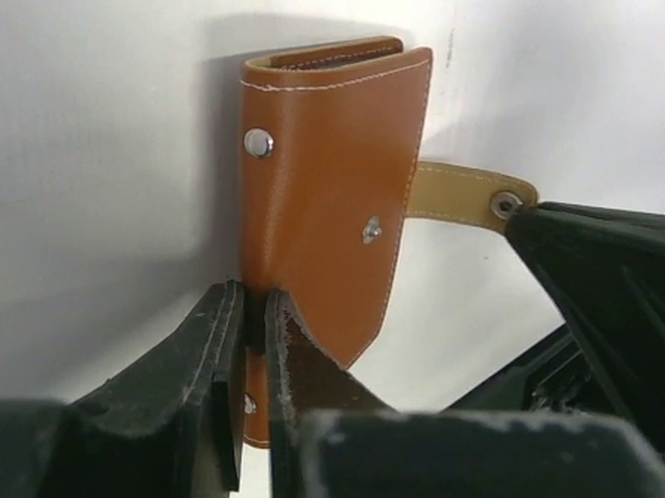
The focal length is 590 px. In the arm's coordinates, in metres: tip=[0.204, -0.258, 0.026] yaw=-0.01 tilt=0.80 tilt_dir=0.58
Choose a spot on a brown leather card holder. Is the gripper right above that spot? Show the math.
Brown leather card holder: at (337, 205)
Where the gripper would land: (256, 295)
Gap right in the image ≈ 0.028 m
Gap up in the image ≈ 0.016 m
Image right, in the arm's axes = (cos(yaw), sin(yaw)) = (cos(-0.01), sin(-0.01)) = (1.000, -0.010)
Image up, in the arm's axes = (-sin(yaw), cos(yaw)) = (0.010, 1.000)
Move = gap right · image right + gap up · image up = 0.028 · (1.000, -0.010) + 0.016 · (0.010, 1.000) = (0.028, 0.016) m
Target = tip + move = (0.204, -0.258) + (0.028, 0.016) = (0.232, -0.242) m
Length of the move = √(0.028² + 0.016²) = 0.032 m
Lined up (within 0.02 m)? 0.032 ≥ 0.02, so no
